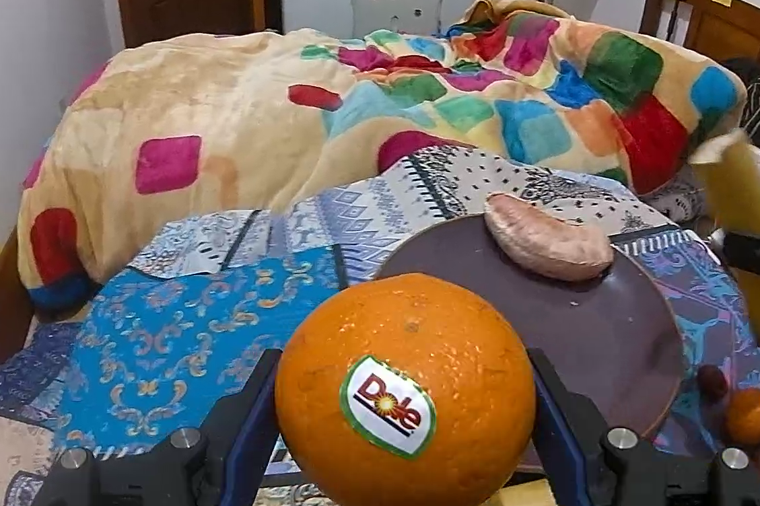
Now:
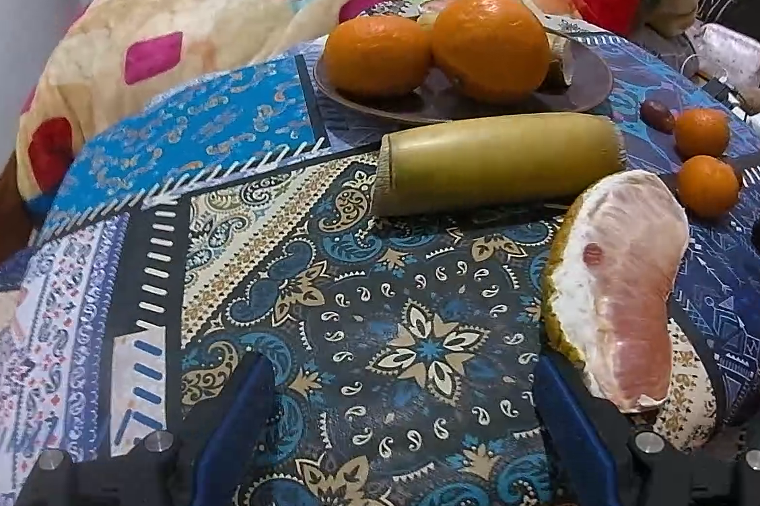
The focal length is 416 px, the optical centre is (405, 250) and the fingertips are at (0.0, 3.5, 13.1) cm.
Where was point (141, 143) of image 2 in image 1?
[157, 359]
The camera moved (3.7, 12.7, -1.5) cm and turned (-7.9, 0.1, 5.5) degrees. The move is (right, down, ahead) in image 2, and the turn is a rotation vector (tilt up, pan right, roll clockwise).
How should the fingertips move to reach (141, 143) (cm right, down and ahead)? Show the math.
Match in image 1: (157, 359)
Lens distortion: too large to triangulate
Estimated depth ≈ 24.2 cm
Right of the camera ≈ -18.6 cm
Down from the camera ≈ -7.5 cm
Offset = (right, down, depth) − fingertips = (-18.6, -7.5, 24.2) − (0.0, 3.5, 13.1) = (-18.6, -11.0, 11.1) cm
Between the fingers? no
